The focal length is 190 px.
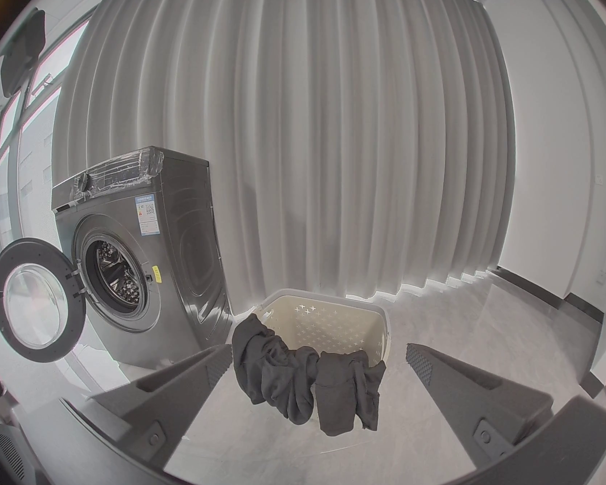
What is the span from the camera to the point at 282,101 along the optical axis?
0.795 metres

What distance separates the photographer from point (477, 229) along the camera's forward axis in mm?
1084

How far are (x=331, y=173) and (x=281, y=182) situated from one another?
0.250 m

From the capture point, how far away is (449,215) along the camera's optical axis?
1.022m

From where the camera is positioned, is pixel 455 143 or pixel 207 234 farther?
pixel 455 143

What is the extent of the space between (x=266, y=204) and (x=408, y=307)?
3.284 feet

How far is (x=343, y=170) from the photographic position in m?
0.852

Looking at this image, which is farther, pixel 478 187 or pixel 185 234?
pixel 478 187

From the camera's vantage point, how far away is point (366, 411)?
28.0 centimetres

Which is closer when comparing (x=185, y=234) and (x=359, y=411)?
(x=359, y=411)

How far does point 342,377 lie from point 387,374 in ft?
1.549

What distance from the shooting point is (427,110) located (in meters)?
0.824

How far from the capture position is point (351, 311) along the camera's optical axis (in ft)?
1.835

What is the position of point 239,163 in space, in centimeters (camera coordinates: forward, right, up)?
(86.2, -31.3, 38.5)

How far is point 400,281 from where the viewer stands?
109.1 cm

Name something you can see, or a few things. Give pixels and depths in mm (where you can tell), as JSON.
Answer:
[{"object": "clothes", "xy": [290, 373], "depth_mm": 337}, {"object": "white wall", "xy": [551, 162]}, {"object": "basket", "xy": [333, 315], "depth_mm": 592}]

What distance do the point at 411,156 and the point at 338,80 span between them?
1.784ft

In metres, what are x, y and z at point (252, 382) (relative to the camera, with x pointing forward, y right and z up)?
(0.386, -0.131, -0.340)
